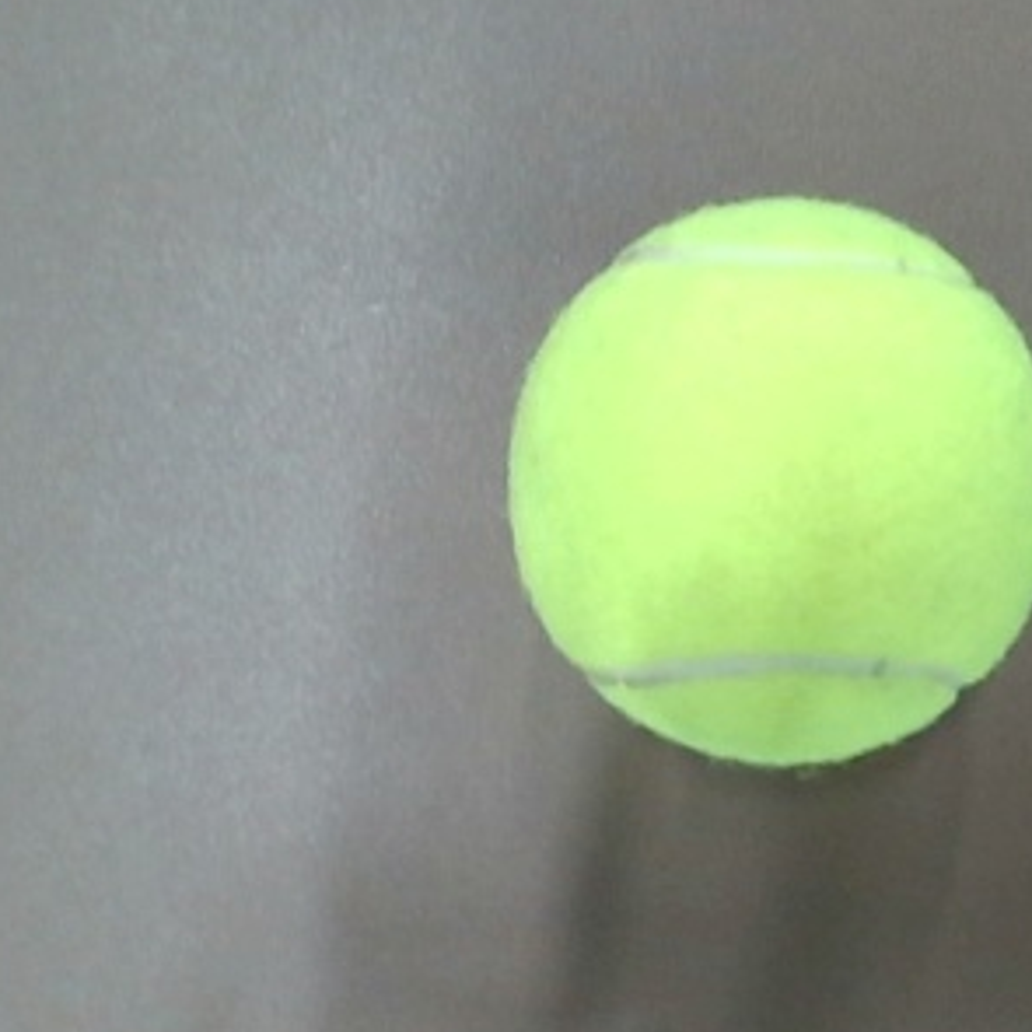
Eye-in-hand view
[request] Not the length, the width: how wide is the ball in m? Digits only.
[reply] 0.060
